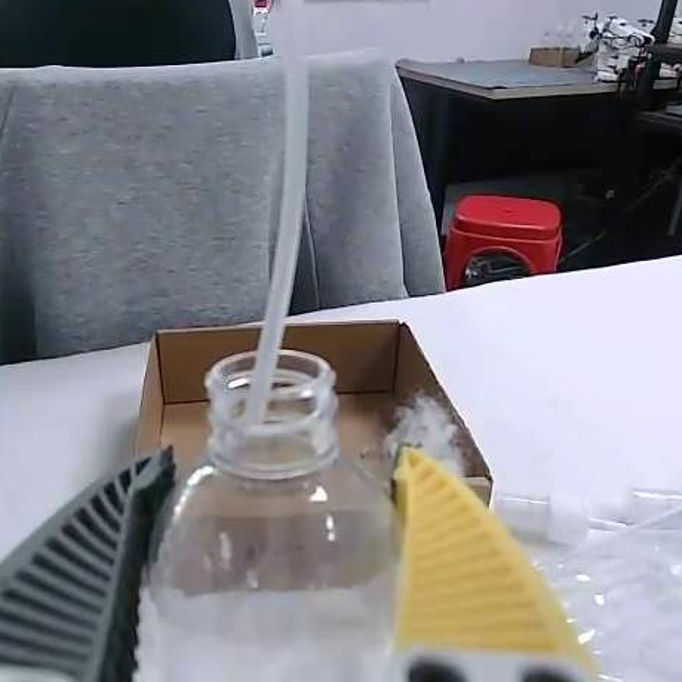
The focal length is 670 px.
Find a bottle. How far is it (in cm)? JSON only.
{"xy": [277, 549], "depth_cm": 10.4}
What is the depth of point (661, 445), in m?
0.38
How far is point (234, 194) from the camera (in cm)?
50.1
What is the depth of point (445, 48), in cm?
214.0
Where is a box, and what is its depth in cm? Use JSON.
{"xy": [383, 369], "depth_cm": 45.0}
